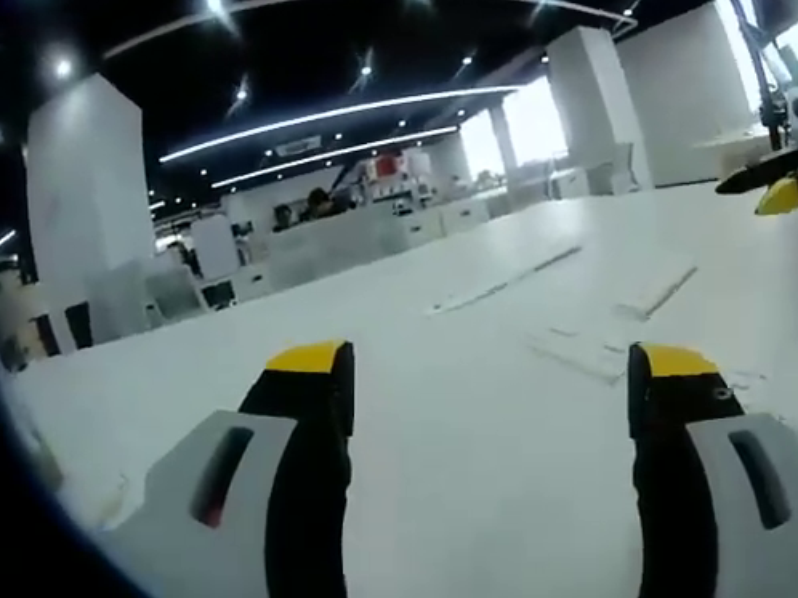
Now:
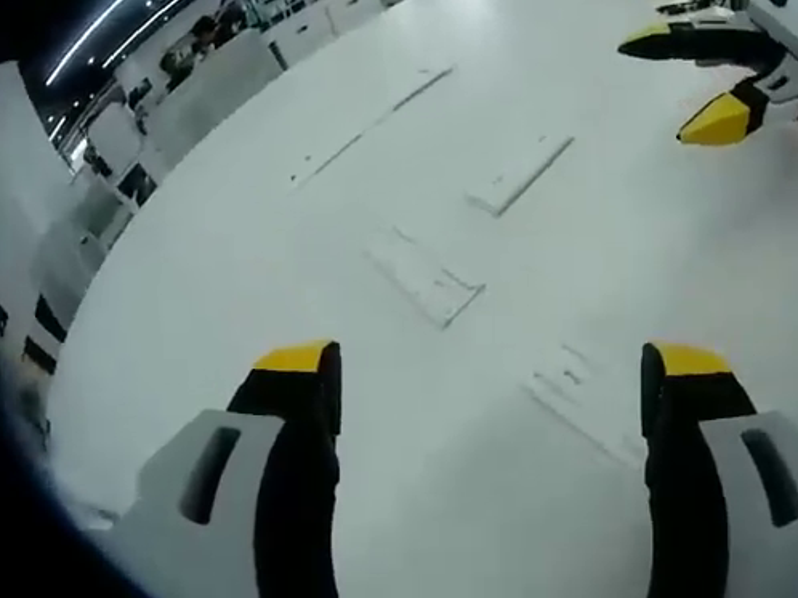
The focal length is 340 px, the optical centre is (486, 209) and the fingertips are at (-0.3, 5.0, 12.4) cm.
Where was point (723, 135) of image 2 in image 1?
[785, 204]
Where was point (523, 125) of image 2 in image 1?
[654, 268]
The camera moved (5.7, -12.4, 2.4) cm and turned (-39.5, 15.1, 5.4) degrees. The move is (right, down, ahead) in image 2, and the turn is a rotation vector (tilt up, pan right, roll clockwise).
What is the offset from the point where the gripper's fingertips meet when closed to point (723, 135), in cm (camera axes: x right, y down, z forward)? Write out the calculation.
Same point in image 1: (785, 204)
Lens distortion: noticeable, but triangulation still works here
Without the rotation = (785, 204) rotated by (39.5, -15.1, -5.4) degrees = (700, -81)
Parallax in y = -81 - 135 = -216 px
Pixels from centre = -81 - 209 = -290 px
Depth = (focal length * move down - pixels from centre * move ahead) / parallax = (340 * (-12.4) - (-290) * 2.4) / (-216) = (-4216 - (-696)) / (-216) = -3520 / (-216) = 16.3 cm
Right of the camera ≈ 14.2 cm
Down from the camera ≈ -4.4 cm
Offset = (right, down, depth) - fingertips = (14.2, -4.4, 16.3) - (-0.3, 5.0, 12.4) = (14.5, -9.4, 3.9) cm
Between the fingers? no
